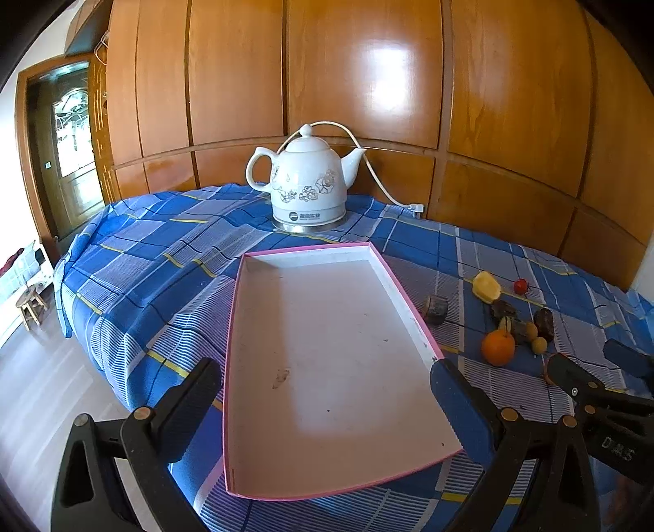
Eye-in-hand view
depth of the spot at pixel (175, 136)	0.66 meters
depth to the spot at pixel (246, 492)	0.13 meters
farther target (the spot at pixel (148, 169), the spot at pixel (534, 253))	the spot at pixel (148, 169)
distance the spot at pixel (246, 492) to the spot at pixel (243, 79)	0.82 meters
